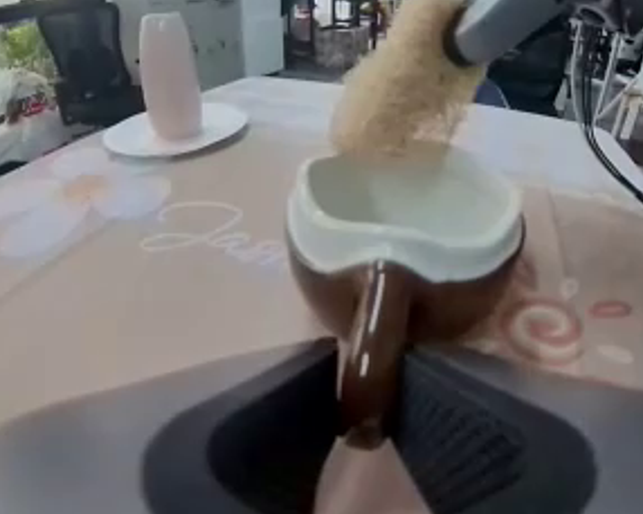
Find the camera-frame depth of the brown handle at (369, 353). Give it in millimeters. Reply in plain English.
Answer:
In camera coordinates, the brown handle at (369, 353) has a depth of 105 mm.
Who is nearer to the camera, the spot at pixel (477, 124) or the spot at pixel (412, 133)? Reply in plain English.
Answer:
Of the spot at pixel (477, 124) and the spot at pixel (412, 133), nearest the camera position is the spot at pixel (412, 133).
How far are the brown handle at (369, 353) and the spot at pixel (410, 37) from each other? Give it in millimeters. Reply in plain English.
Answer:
The Euclidean distance from the brown handle at (369, 353) to the spot at pixel (410, 37) measures 127 mm.
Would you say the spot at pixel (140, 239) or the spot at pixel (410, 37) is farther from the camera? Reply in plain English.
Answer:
Of the spot at pixel (140, 239) and the spot at pixel (410, 37), the one sitting further away is the spot at pixel (140, 239).
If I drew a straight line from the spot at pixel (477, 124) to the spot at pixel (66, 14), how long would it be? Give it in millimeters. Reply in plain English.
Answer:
The estimated distance from the spot at pixel (66, 14) to the spot at pixel (477, 124) is 2337 mm.
